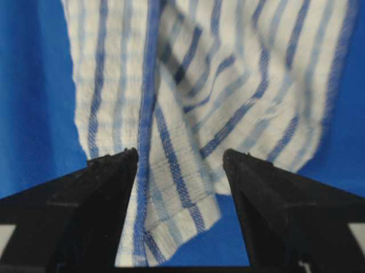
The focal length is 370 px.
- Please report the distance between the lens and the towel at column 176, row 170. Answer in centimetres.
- About 21.6 centimetres.
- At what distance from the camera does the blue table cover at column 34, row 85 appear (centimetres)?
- About 22.5 centimetres.
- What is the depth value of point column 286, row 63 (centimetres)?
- About 21.9 centimetres.
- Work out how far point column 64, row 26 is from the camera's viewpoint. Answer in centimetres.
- About 22.7 centimetres.
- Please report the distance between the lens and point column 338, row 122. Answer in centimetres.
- About 21.9 centimetres.
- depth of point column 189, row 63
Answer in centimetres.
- About 22.2 centimetres.
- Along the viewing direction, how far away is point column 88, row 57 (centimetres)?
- About 21.4 centimetres.
